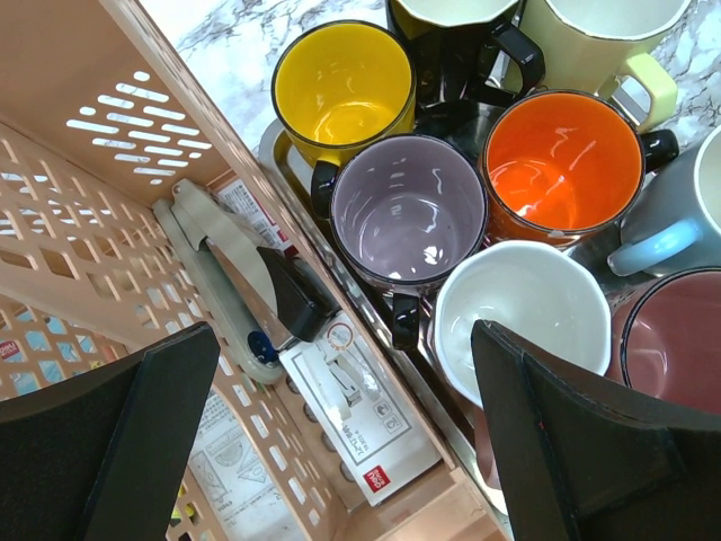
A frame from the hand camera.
**quick q: the purple cup near <407, 210> under 20 centimetres from the cam?**
Nope.

**Give me the depth of the spot at pixel <314, 307>. In cm, please. Roughly is fine. Say it as you would aloud.**
Twenty-seven centimetres.

**What's the z-distance of the spot at pixel <414, 475> from the camera (cm)? Roughly is fine. Say it as you would aloud.**
Twenty-seven centimetres.

**Identify whichever of the spot at pixel <125, 135> and the spot at pixel <157, 433> lies farther from the camera.**
The spot at pixel <125, 135>.

**Let me know the depth of the spot at pixel <91, 76>. In cm, please. Roughly is fine. Say it as you would aloud.**
Twenty-one centimetres.

**If you measured straight from the purple cup near <407, 210> to the spot at pixel <652, 522> with a ruler, what would you get (cm)? Roughly is fine. Say it as you would aloud.**
Twenty-eight centimetres.

**Looking at this photo, is the spot at pixel <652, 522> or the spot at pixel <261, 251> farther from where the picture was taken?**
The spot at pixel <261, 251>.

**Estimate, in the real 3D scene, the distance from the spot at pixel <314, 307> to the spot at pixel <261, 251>. In cm, please. Roughly is fine. Say it as you would aloud.**
Five centimetres.

